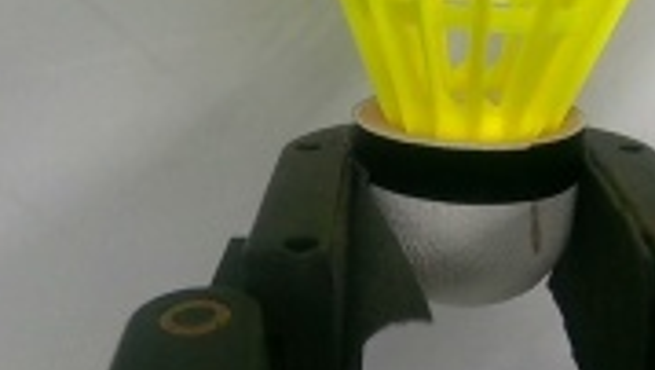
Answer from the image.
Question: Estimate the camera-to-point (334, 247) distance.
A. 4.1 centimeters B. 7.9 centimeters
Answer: B

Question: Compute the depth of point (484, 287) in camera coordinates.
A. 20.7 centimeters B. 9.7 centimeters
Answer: B

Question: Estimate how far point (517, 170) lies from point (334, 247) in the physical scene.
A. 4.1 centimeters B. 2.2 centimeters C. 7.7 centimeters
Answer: B

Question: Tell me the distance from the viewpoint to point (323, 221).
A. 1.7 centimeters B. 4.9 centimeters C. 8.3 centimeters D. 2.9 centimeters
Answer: C

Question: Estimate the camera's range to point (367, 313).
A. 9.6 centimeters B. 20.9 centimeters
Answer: A

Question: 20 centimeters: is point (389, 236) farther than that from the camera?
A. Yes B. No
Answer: B

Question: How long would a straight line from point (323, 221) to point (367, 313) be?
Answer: 1.8 centimeters.

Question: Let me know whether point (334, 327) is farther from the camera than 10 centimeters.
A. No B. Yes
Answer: A

